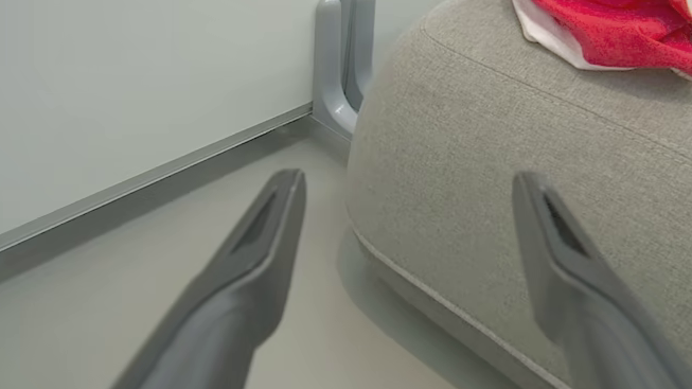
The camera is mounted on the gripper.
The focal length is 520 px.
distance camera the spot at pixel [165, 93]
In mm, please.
587
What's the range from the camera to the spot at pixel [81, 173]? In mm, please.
568
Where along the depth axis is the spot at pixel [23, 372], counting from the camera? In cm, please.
51.9
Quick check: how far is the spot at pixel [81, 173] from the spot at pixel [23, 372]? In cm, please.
19.9
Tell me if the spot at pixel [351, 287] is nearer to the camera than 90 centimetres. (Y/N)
Y.
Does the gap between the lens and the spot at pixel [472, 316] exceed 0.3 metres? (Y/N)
Y.
